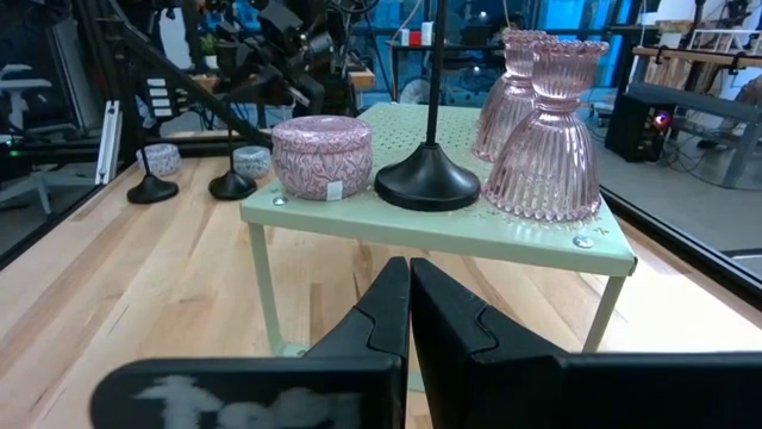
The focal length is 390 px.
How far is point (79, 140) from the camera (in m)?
0.729
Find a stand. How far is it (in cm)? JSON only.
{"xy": [422, 184], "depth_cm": 22.9}
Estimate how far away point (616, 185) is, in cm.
271.2
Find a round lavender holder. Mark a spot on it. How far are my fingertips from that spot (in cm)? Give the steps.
Where the fingertips would meet: at (418, 281), depth ≈ 10.9 cm
Round lavender holder: at (322, 143), depth ≈ 21.5 cm
Forward = object depth − fingertip depth = 21.5 − 10.9 = 10.6 cm
Right of the fingertips ≈ -4.3 cm
Down from the fingertips ≈ -5.8 cm
Total distance = √(forward² + right² + down²) = √(10.6² + (-4.3)² + (-5.8)²) = 12.8 cm
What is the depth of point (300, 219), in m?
0.226
